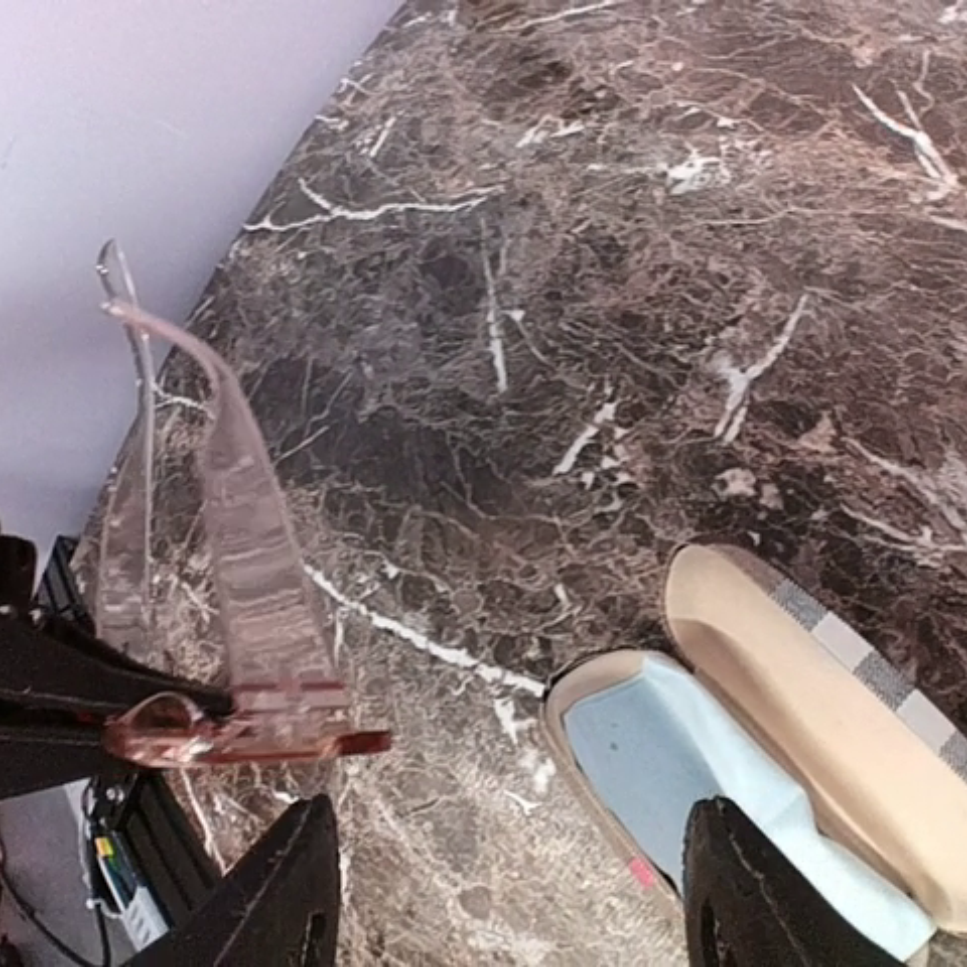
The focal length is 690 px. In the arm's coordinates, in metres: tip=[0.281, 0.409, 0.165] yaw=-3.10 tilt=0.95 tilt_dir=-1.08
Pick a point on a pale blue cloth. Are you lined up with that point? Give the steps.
Pale blue cloth: pixel (655, 744)
Where the gripper would land if it went straight down: (728, 777)
Error right in the image ≈ -0.027 m
Error up in the image ≈ 0.012 m
Image right, in the arm's axes = (cos(yaw), sin(yaw)) = (cos(-3.10), sin(-3.10)) = (-0.999, -0.042)
Image up, in the arm's axes = (-sin(yaw), cos(yaw)) = (0.042, -0.999)
Move = error right × image right + error up × image up = -0.027 × (-0.999, -0.042) + 0.012 × (0.042, -0.999) = (0.027, -0.011) m
New position = tip + move = (0.281, 0.409) + (0.027, -0.011) = (0.308, 0.398) m
Distance to move = √(0.027² + (-0.011)²) = 0.029 m
Lined up (within 0.02 m)? 0.029 ≥ 0.02, so no
